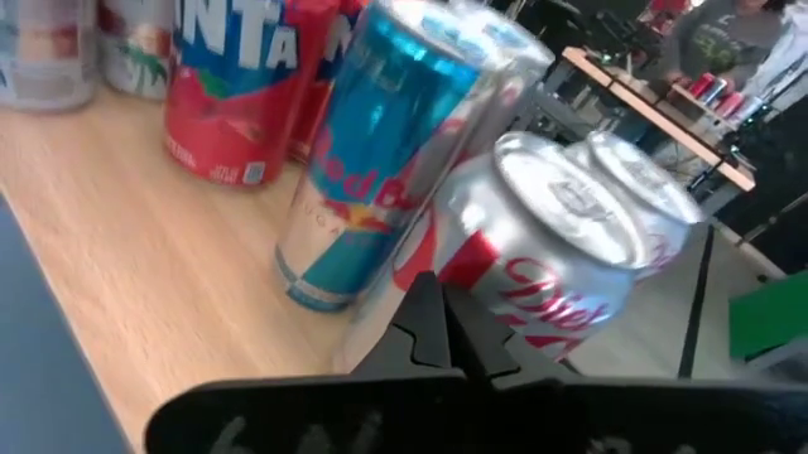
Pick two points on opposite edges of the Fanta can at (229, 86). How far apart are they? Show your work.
True size ≈ 5.7 cm
Edge pixels: (172, 80), (304, 95)
Size in the image = √((304 - 172)² + (95 - 80)²) = 133 px
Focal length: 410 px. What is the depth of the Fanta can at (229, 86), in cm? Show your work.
Depth = focal length · true size / size in the image = 410 · 5.7 / 133 = 17.6 cm
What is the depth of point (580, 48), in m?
2.484
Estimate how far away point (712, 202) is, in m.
2.163
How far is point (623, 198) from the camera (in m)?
0.121
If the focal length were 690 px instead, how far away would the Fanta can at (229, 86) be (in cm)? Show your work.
Depth = focal length · true size / size in the image = 690 · 5.7 / 133 = 29.6 cm
